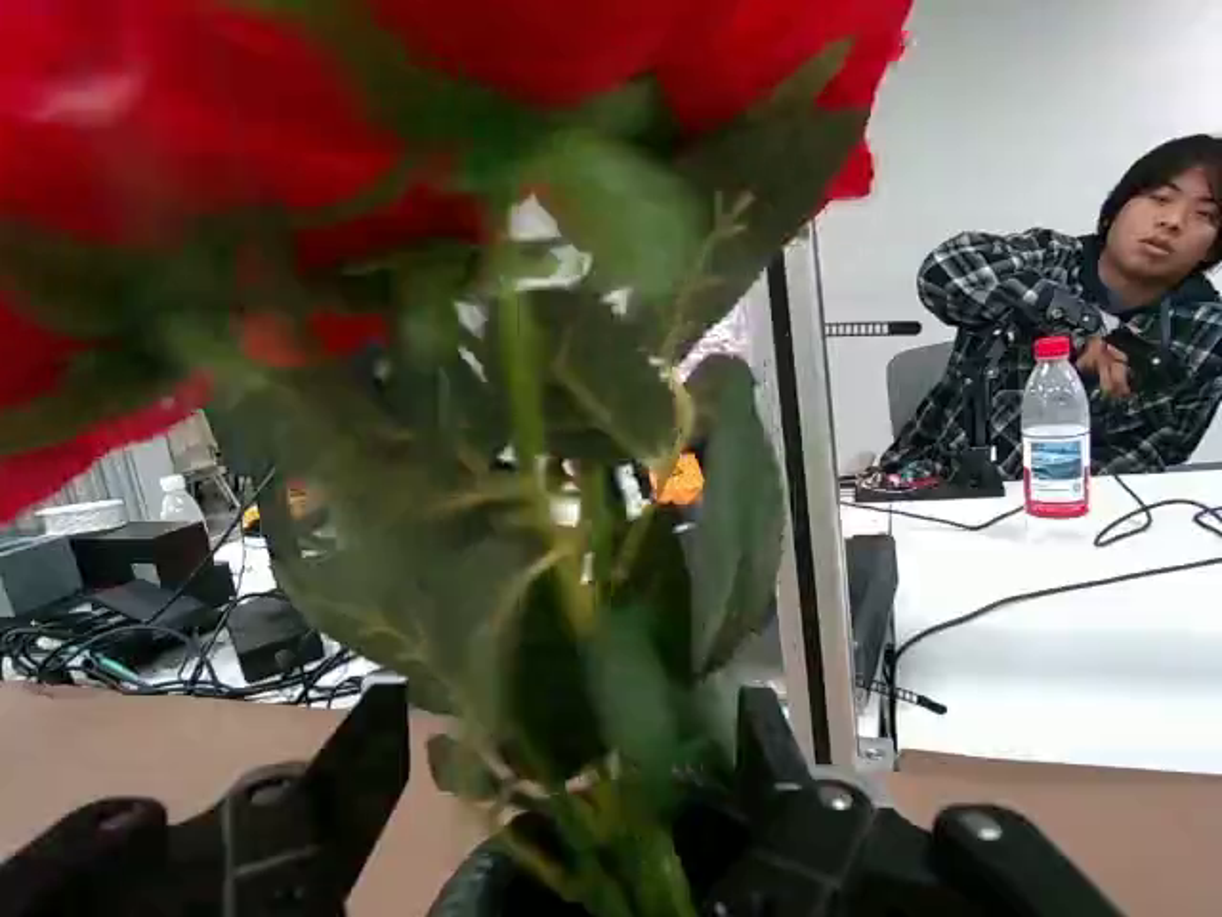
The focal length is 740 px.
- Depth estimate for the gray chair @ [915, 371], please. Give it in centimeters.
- 185.4 cm
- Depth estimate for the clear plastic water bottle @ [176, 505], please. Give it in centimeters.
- 113.3 cm
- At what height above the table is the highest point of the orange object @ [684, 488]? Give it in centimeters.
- 27.8 cm
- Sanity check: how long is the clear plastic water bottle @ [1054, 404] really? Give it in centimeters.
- 19.1 cm
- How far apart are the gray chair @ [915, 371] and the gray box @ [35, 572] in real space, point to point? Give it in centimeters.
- 180.0 cm
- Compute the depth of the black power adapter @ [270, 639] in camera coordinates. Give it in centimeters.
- 79.9 cm
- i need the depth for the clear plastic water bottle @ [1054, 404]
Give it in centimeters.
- 77.2 cm
